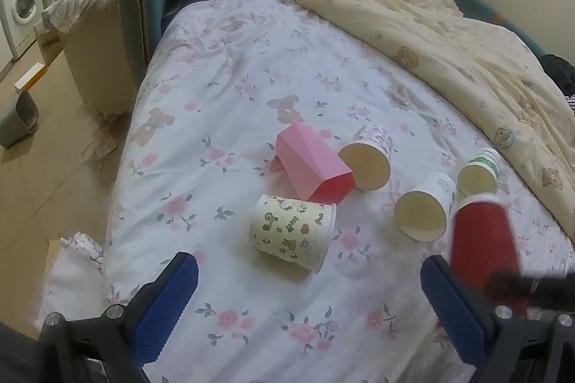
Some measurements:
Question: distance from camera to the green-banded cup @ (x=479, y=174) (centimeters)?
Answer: 35.0 centimeters

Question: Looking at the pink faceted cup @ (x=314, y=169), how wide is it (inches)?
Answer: 2.3 inches

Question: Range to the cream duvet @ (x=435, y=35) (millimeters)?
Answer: 595 millimeters

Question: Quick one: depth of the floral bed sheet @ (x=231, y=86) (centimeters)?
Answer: 38.2 centimeters

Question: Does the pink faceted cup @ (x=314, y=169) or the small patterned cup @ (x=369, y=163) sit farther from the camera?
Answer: the small patterned cup

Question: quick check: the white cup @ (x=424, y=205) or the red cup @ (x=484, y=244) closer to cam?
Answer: the red cup

